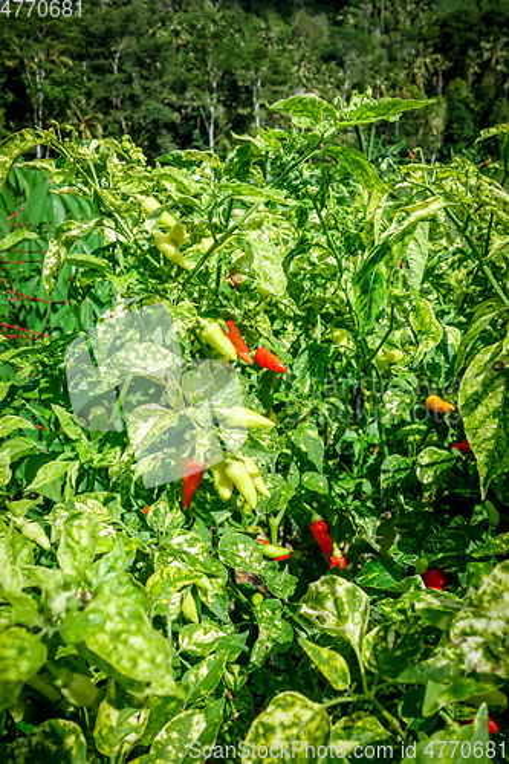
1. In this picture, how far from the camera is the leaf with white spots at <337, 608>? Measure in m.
Roughly 0.417 m
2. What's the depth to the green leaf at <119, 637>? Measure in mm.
Roughly 310 mm
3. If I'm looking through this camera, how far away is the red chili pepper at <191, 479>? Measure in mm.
Roughly 562 mm
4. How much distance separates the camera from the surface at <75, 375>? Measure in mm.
Roughly 687 mm
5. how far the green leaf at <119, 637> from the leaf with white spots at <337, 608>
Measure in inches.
Roughly 6.6 in
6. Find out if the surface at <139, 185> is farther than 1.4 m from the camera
No
